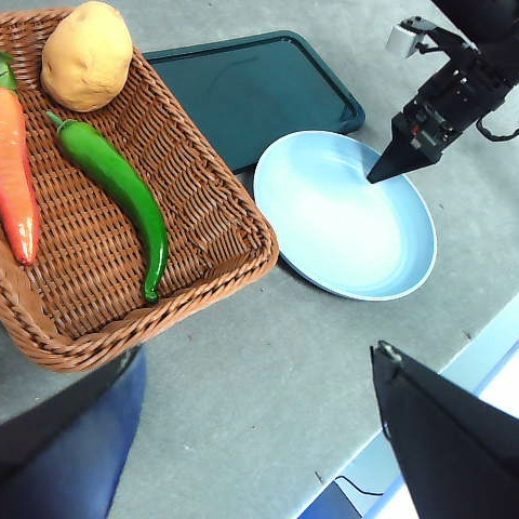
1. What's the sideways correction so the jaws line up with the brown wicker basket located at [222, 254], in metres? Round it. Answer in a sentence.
To line the gripper up with the brown wicker basket located at [222, 254], it needs to move 0.03 m to the left.
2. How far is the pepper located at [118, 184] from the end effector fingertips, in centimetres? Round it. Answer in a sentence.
The pepper located at [118, 184] lies roughly 28 cm from the fingertips.
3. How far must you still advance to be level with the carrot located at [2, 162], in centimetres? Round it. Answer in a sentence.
The fingertips would draw even with the carrot located at [2, 162] after a forward move of 23 cm.
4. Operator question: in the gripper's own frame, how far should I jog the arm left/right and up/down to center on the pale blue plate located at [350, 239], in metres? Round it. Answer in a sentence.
To center the pale blue plate located at [350, 239] on the tool axis, the gripper moves 0.09 m to the right and 0.08 m down.
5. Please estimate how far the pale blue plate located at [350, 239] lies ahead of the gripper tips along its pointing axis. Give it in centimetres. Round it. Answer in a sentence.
The pale blue plate located at [350, 239] lies ahead of the gripper tips, along the gripper axis, by 35 cm.
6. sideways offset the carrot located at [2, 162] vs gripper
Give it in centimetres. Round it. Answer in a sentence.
Relative to the jaws, the side-to-side position of the carrot located at [2, 162] is 18 cm to the left.
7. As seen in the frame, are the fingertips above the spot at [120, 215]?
No.
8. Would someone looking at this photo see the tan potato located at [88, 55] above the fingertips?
Yes.
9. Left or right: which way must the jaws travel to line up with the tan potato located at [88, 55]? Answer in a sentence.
For alignment with the tan potato located at [88, 55], the direction of travel is left.
